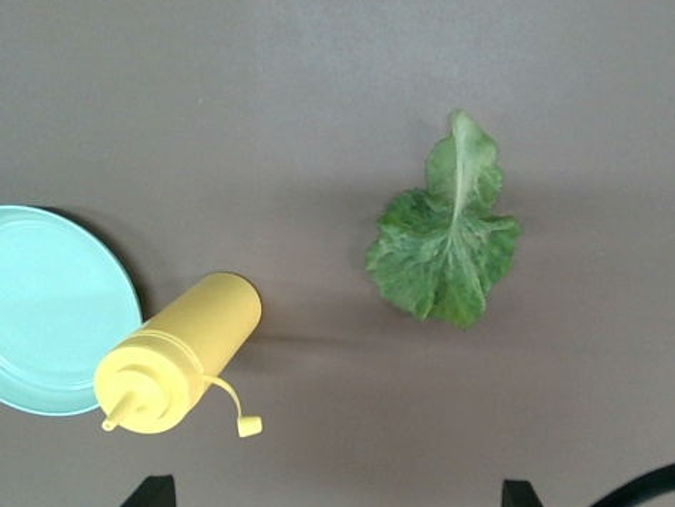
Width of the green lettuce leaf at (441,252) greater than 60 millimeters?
Yes
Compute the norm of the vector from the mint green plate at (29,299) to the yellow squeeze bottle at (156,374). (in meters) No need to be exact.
Approximately 0.26 meters
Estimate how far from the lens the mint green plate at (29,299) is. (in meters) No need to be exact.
Approximately 0.50 meters
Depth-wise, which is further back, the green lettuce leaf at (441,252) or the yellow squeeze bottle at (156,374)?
The green lettuce leaf
